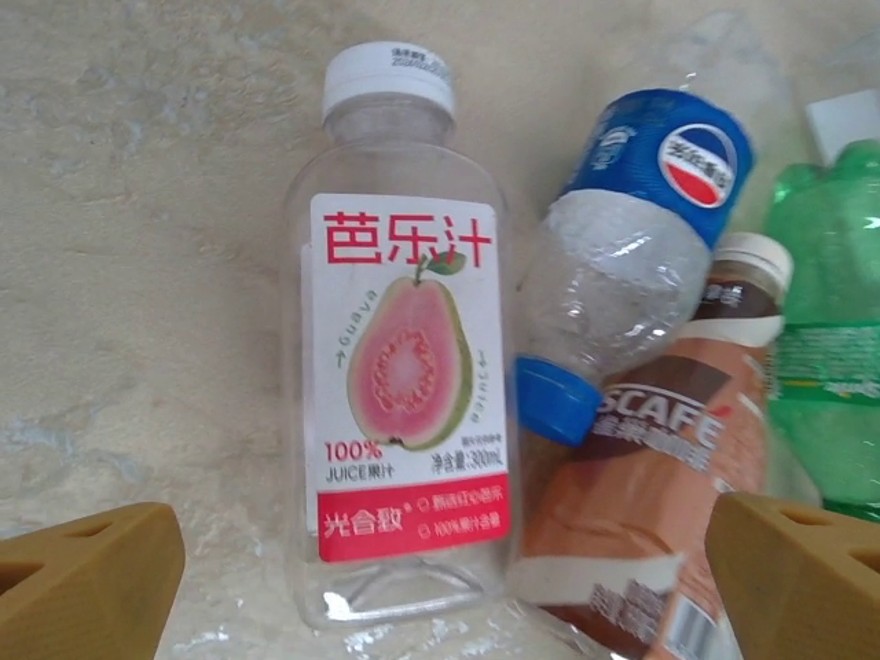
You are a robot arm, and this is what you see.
From the wrist camera view, how far is the guava-juice bottle located at (402, 440) from the fingertips? Answer: The fingertips are 4.3 centimetres from the guava-juice bottle located at (402, 440).
From the wrist camera view, how far is the green bottle located at (822, 406) from the fingertips? Answer: The fingertips are 17.9 centimetres from the green bottle located at (822, 406).
